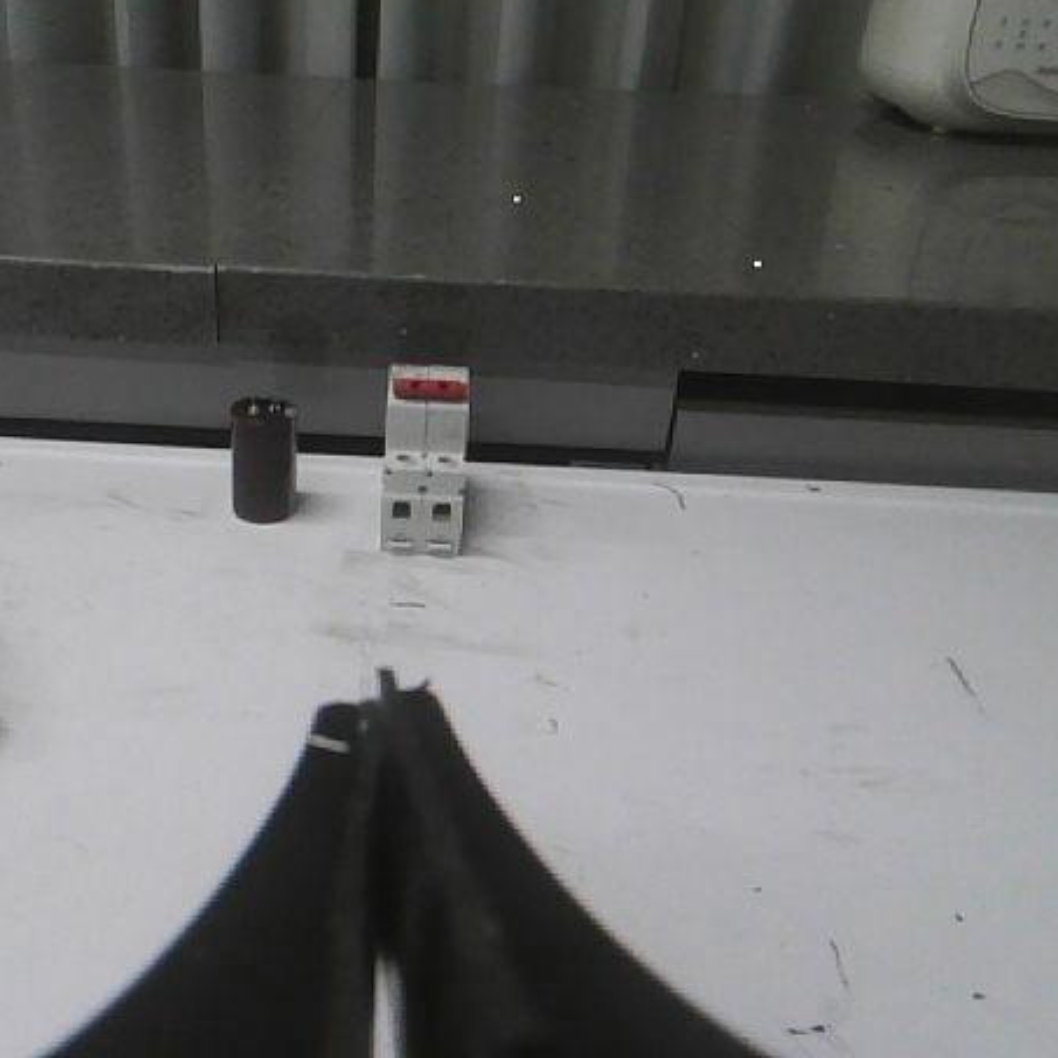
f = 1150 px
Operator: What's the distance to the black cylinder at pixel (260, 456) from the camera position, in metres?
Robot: 0.508
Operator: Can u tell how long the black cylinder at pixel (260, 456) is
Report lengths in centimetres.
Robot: 5.7
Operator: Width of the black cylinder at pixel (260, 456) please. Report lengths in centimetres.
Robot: 2.8
